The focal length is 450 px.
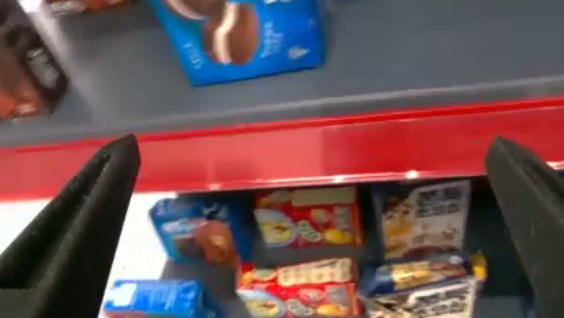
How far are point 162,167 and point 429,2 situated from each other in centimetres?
21.5

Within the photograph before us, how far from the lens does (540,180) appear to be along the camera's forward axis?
10.3 centimetres

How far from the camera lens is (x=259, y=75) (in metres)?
0.289

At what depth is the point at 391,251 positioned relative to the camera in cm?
56.7

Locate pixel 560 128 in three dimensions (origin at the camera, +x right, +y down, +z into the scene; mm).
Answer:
(142, -15, 226)

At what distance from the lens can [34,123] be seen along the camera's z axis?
1.031 ft

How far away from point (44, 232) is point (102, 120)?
0.225 meters

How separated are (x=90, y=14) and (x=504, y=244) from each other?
556mm

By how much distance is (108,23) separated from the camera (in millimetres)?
410

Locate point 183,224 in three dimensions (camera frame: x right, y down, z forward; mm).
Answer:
(-134, 90, 609)

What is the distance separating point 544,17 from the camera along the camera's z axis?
0.908 feet

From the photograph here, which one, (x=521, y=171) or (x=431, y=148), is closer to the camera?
(x=521, y=171)

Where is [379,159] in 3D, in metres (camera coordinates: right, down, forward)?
(0.055, 0.000, 0.251)

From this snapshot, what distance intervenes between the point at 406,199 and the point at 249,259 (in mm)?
242

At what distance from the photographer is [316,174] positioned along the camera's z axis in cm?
26.1

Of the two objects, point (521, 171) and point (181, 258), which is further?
point (181, 258)

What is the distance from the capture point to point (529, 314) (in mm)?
506

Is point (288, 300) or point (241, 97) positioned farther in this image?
point (288, 300)

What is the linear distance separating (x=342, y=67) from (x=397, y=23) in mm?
58

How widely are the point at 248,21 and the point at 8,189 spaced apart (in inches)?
8.16

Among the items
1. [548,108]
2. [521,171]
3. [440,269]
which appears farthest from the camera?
[440,269]

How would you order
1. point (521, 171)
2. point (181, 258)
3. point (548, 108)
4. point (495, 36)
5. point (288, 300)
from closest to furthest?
1. point (521, 171)
2. point (548, 108)
3. point (495, 36)
4. point (288, 300)
5. point (181, 258)

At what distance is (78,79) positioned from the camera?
0.348m
